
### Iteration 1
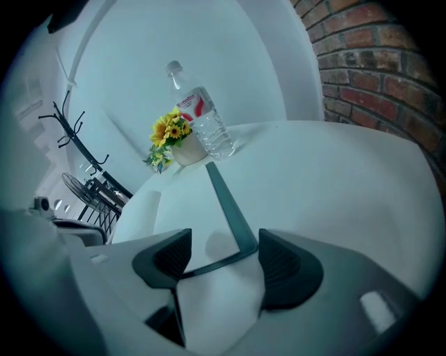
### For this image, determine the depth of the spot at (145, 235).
6.4 inches

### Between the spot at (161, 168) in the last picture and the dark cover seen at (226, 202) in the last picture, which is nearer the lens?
the dark cover seen at (226, 202) in the last picture

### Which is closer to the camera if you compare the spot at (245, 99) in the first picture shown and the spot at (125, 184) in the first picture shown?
the spot at (245, 99) in the first picture shown


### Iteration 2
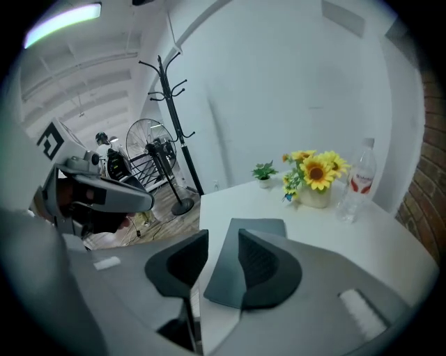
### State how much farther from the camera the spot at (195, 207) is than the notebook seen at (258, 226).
53.8 inches

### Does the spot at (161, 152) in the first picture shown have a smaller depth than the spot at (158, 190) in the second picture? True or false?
true

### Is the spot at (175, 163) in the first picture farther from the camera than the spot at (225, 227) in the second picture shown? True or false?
true

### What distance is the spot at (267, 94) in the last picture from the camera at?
21.0 inches

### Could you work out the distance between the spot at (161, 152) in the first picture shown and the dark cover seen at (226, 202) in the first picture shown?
9.8 inches

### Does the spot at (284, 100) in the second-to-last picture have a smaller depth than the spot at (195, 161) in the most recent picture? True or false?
true

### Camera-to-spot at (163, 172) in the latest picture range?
55.6 inches

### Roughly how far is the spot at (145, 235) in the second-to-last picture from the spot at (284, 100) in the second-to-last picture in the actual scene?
25.8 inches

